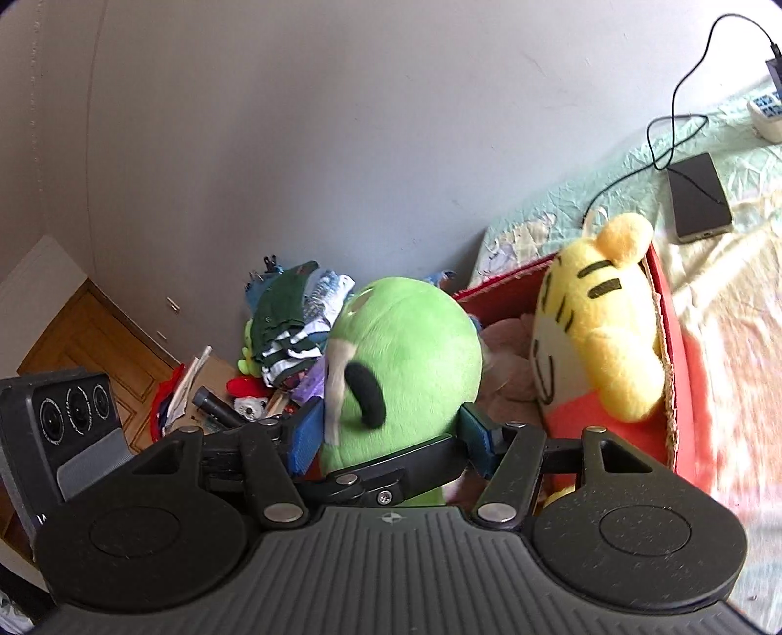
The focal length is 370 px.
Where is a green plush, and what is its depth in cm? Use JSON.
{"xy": [403, 349], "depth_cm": 12.7}
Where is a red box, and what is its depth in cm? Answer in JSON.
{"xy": [666, 435], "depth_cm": 10.6}
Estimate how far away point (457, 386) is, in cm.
13.0
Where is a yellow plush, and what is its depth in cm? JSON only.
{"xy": [598, 371], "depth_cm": 12.5}
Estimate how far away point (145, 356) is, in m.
1.961
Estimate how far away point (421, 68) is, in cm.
49.8
